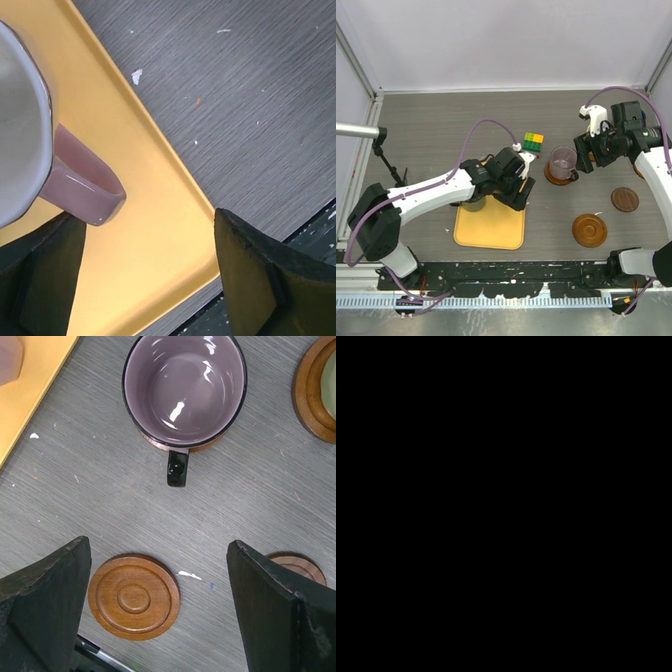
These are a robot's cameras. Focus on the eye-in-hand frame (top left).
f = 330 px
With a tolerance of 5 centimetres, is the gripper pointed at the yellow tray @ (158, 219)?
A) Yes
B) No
B) No
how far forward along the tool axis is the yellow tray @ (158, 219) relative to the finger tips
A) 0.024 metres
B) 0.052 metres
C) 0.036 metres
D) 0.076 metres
B) 0.052 metres
